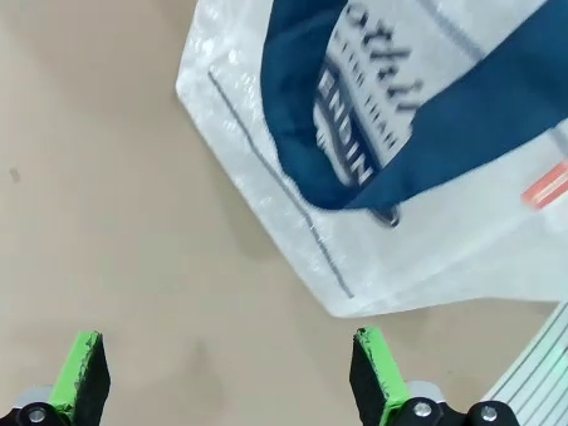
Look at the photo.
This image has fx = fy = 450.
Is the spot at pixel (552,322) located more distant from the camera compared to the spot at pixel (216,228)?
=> Yes.
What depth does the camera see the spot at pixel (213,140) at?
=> About 371 mm.
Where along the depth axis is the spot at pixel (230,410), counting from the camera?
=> About 334 mm.
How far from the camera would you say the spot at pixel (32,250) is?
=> About 321 mm.
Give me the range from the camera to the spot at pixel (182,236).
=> About 356 mm.
